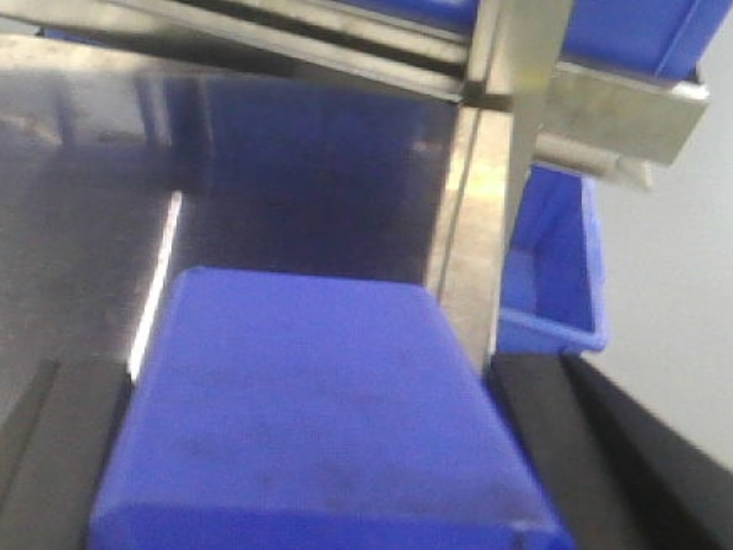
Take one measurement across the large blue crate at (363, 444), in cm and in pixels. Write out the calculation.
Real size ≈ 4.0 cm
Edges: (115, 444), (515, 444)
Apparent size = 515 - 115 = 400 px
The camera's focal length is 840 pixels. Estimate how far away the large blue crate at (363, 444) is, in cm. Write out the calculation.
Depth = focal length · real size / apparent size = 840 · 4.0 / 400 = 8.4 cm
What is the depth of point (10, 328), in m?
0.452
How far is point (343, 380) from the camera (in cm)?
9.6
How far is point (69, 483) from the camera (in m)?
0.089
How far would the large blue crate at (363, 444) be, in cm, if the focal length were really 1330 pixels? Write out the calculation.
Depth = focal length · real size / apparent size = 1330 · 4.0 / 400 = 13.3 cm
